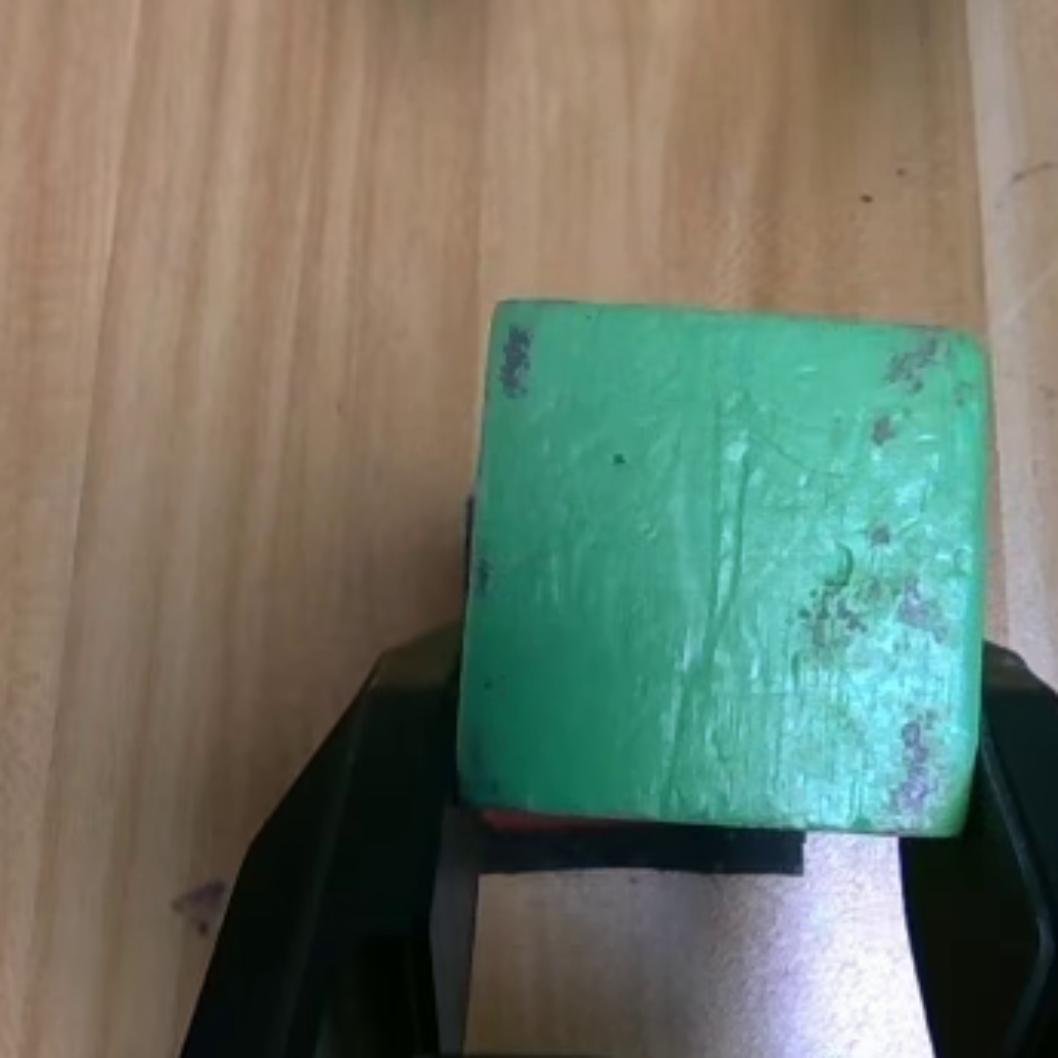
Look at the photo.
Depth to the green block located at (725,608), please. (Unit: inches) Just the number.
3.5
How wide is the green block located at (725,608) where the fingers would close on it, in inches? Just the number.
1.5
